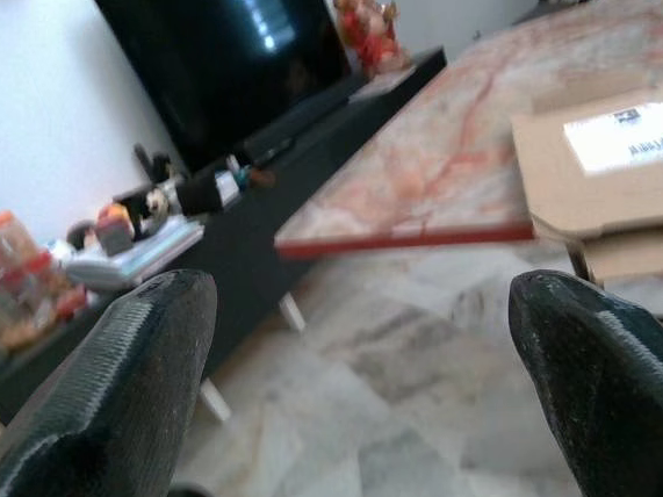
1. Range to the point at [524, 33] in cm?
around 91.0 centimetres
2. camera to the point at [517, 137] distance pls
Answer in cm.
around 44.5 centimetres
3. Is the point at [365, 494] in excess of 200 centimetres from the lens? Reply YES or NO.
NO
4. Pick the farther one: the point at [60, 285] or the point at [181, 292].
the point at [60, 285]
